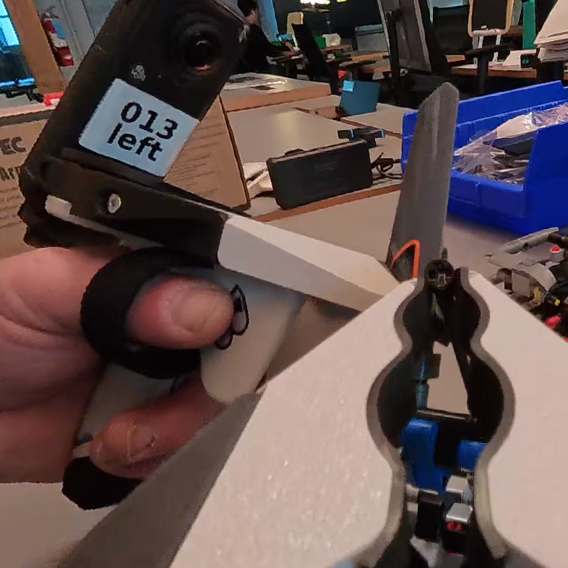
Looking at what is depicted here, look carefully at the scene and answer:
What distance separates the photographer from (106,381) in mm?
234

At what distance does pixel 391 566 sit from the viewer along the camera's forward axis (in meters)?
0.068

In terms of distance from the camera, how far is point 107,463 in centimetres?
22.0

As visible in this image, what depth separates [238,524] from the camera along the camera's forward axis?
0.074 meters

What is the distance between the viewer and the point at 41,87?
4850 mm

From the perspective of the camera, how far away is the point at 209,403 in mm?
217

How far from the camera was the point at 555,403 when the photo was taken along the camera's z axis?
0.082 meters

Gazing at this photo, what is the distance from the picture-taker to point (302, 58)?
495.0 cm

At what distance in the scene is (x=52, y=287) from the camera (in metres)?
0.209
